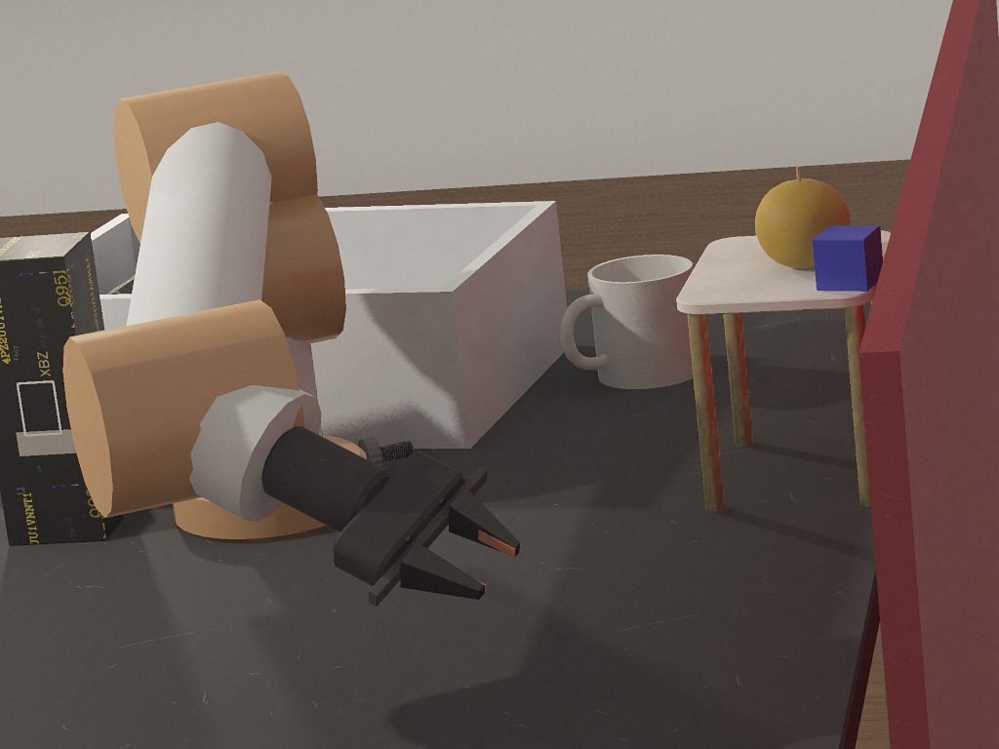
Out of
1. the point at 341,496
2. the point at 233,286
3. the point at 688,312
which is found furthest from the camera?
the point at 688,312

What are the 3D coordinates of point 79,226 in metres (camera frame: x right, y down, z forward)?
(-0.922, -0.324, 7.229)

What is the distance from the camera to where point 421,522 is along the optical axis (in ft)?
6.092

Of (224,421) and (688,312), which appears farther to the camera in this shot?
(688,312)

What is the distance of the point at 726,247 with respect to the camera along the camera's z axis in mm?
2307

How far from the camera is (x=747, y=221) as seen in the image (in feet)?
21.748

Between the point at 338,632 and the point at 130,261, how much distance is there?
2.386ft

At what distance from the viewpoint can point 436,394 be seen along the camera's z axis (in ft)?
7.925

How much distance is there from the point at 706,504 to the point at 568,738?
385 millimetres

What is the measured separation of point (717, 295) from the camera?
218.7 cm

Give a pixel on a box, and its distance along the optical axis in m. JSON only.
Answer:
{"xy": [34, 391], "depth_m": 2.280}

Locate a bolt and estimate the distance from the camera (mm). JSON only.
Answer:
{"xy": [384, 451], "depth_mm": 2377}

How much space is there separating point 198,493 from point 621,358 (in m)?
0.673

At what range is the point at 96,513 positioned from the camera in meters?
2.300

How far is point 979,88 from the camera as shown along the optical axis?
2386 millimetres

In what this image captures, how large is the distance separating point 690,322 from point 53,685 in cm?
48.6

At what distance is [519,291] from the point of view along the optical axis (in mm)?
2532

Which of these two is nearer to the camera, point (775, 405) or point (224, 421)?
point (224, 421)

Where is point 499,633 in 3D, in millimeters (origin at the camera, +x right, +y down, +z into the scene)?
(0, 161, 2049)
